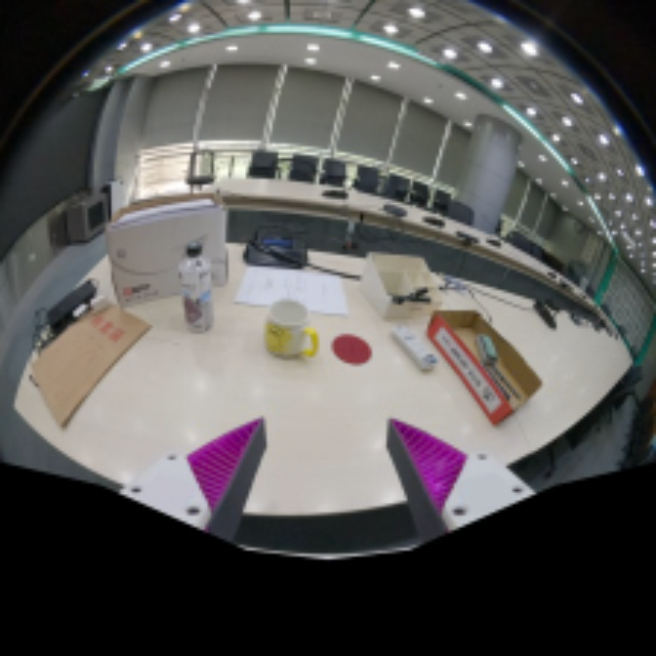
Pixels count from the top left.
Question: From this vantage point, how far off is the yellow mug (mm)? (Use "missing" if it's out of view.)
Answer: About 467 mm.

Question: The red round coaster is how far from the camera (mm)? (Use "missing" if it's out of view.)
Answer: About 567 mm.

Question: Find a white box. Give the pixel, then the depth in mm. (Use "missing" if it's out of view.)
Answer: (162,247), 482 mm

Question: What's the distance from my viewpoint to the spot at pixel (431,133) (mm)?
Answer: About 4190 mm.

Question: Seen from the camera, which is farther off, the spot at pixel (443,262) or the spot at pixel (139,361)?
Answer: The spot at pixel (443,262).

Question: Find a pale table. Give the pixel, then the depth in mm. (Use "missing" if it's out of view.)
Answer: (308,405), 431 mm

